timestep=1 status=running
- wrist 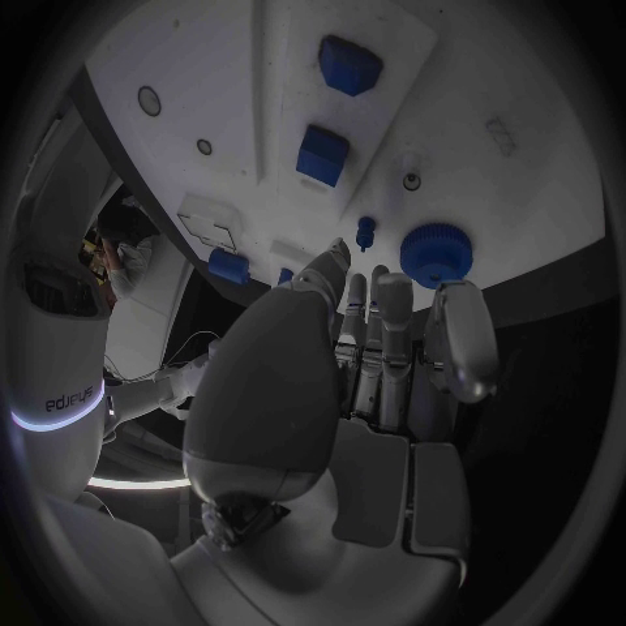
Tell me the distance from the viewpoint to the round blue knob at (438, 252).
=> 10.3 cm
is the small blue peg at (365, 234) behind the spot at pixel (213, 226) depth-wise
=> no
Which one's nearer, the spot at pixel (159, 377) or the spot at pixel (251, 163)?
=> the spot at pixel (251, 163)
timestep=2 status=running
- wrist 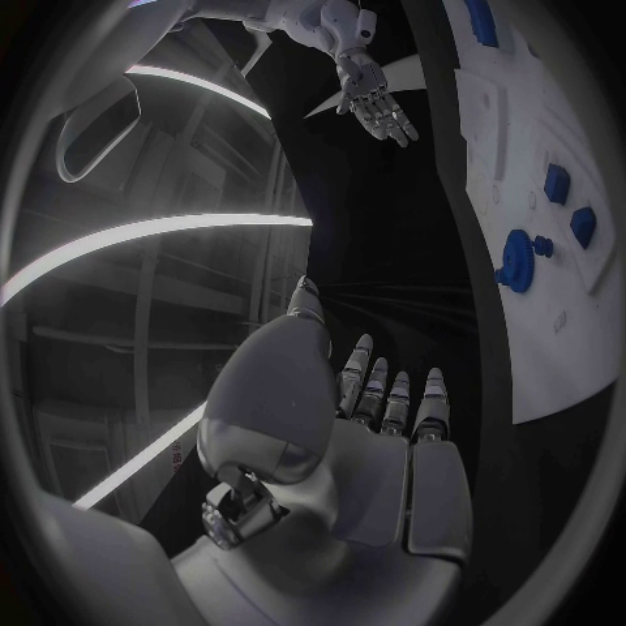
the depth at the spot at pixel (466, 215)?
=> 26.9 cm
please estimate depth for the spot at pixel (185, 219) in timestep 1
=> 14.6 cm
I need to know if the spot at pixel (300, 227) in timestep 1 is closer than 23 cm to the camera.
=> yes
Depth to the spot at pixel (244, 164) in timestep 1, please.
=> 9.5 cm
